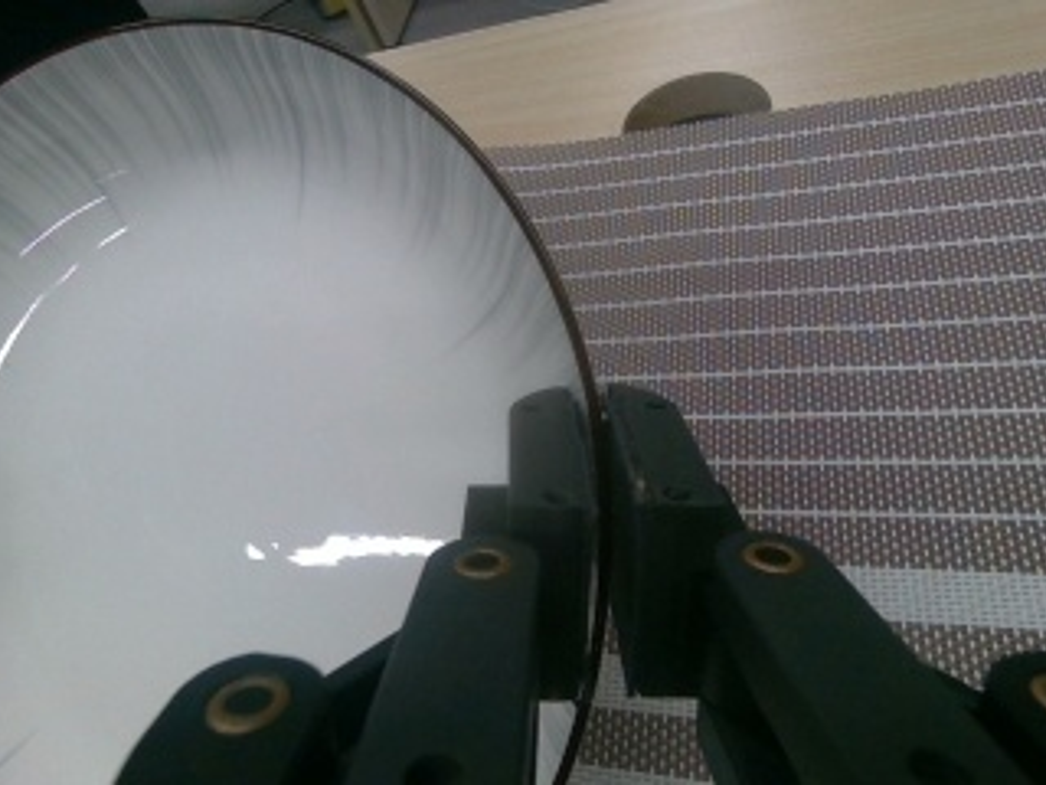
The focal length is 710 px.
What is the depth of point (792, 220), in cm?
20.9
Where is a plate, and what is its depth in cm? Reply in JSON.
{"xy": [187, 407], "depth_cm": 16.6}
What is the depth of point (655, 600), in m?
0.075
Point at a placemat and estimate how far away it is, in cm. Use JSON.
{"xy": [939, 328], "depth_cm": 17.8}
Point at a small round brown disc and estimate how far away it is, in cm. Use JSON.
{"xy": [691, 103], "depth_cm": 25.0}
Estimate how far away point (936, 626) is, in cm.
14.4
